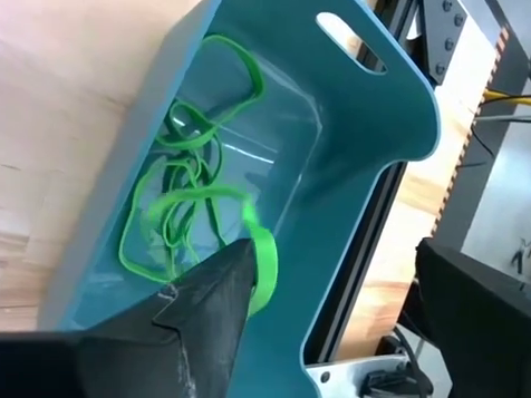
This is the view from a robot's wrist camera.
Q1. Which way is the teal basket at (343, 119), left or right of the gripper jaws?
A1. Pretty sure it's right.

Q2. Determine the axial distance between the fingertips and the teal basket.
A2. 141 millimeters in the pointing direction.

